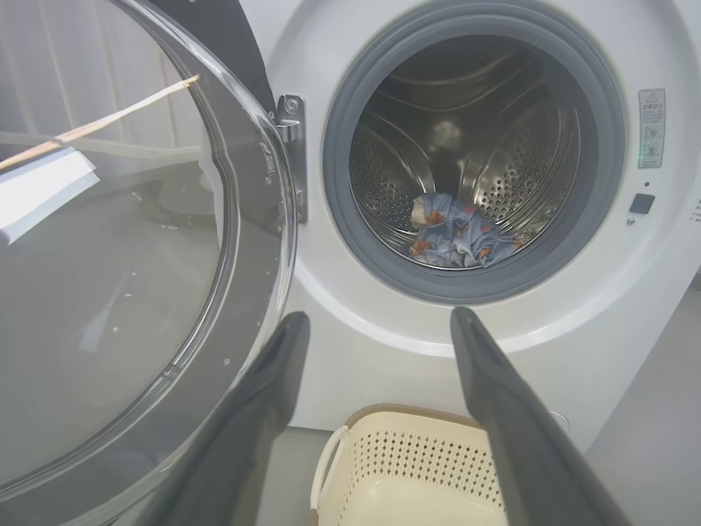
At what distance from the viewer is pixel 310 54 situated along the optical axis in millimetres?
346

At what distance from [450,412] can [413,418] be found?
0.234 feet

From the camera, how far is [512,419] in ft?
0.199

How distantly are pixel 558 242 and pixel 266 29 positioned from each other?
38.9cm

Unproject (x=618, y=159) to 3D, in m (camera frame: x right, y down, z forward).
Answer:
(0.283, -0.109, 0.340)

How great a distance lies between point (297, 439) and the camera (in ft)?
2.022

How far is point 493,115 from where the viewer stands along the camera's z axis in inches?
24.19

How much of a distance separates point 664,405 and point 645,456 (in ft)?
0.565

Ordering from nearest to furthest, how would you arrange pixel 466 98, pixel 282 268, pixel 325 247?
1. pixel 282 268
2. pixel 325 247
3. pixel 466 98

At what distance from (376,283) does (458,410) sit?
248mm

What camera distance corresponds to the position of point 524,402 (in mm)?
62

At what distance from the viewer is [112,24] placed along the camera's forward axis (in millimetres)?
189

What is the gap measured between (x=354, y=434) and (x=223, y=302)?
293 millimetres

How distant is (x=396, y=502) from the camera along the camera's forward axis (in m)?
0.530

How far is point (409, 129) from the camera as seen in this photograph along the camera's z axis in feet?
2.141

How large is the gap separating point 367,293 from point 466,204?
0.695 feet

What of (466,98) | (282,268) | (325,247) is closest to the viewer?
(282,268)

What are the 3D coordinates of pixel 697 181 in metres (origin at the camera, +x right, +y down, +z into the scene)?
(0.362, -0.085, 0.323)

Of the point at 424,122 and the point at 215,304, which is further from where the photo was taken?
the point at 424,122

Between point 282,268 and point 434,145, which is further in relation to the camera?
point 434,145

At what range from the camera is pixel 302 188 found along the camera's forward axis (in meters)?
0.411

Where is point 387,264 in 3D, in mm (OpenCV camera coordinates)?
(49, 3, 460)

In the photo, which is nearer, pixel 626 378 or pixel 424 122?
pixel 626 378
